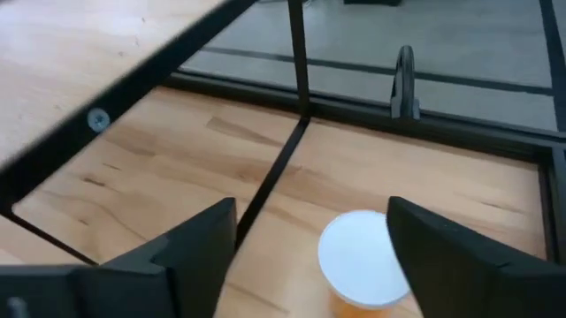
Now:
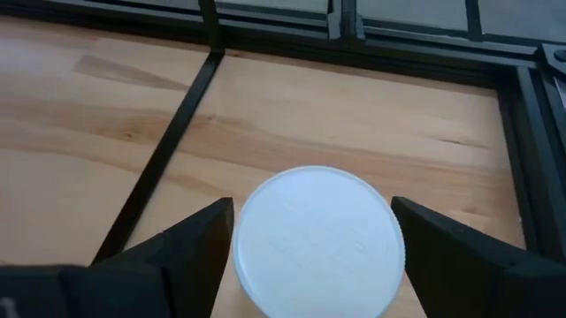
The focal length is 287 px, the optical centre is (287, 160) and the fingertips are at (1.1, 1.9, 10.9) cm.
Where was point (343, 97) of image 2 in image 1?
[400, 161]
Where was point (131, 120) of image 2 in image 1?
[243, 165]
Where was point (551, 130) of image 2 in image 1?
out of view
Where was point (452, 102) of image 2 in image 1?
[494, 172]
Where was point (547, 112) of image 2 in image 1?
out of view
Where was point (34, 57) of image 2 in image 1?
[181, 116]
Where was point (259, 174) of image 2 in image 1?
[332, 213]
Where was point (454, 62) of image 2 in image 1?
[496, 140]
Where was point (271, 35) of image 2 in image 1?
[346, 111]
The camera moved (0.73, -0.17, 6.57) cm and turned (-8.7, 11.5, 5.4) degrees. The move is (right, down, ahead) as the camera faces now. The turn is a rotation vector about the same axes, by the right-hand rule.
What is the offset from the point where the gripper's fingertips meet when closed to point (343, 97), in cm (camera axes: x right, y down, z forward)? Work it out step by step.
In image 1: (400, 161)
Lens distortion: small
With the camera's turn undone = (400, 161) rotated by (8.7, -11.5, -5.4) degrees = (336, 111)
Parallax in y = 111 − 97 = 14 px
Pixels from centre = 111 − 160 = -49 px
Depth = (focal length × move down − pixels from centre × move ahead) / parallax = (287 × (-0.17) − (-49) × 6.57) / 14 = (-48.79 − (-321.93)) / 14 = 273.14 / 14 = 19.5 cm
Right of the camera = (x − centre x) × depth / focal length = (343 − 287) × 19.5 / 287 = 3.8 cm
Down from the camera = (y − centre y) × depth / focal length = (97 − 160) × 19.5 / 287 = -4.3 cm
From the fingertips = (right, down, depth) − fingertips = (3.8, -4.3, 19.5) − (1.1, 1.9, 10.9) = (2.7, -6.2, 8.6) cm
If I closed now, would that point be between the fingertips? no
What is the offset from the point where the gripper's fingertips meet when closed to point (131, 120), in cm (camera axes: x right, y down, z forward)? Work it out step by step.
In image 1: (243, 165)
Lens distortion: small
With the camera's turn undone = (243, 165) rotated by (8.7, -11.5, -5.4) degrees = (179, 127)
Parallax in x = 179 − 131 = 48 px
Pixels from centre = 179 − 287 = -108 px
Depth = (focal length × move right − pixels from centre × move ahead) / parallax = (287 × 0.73 − (-108) × 6.57) / 48 = (209.51 − (-709.56)) / 48 = 919.07 / 48 = 19.1 cm
Right of the camera ≈ -10.5 cm
Down from the camera ≈ -2.7 cm
From the fingertips = (right, down, depth) − fingertips = (-10.5, -2.7, 19.1) − (1.1, 1.9, 10.9) = (-11.6, -4.6, 8.2) cm
If I closed now, would that point be between the fingertips? no
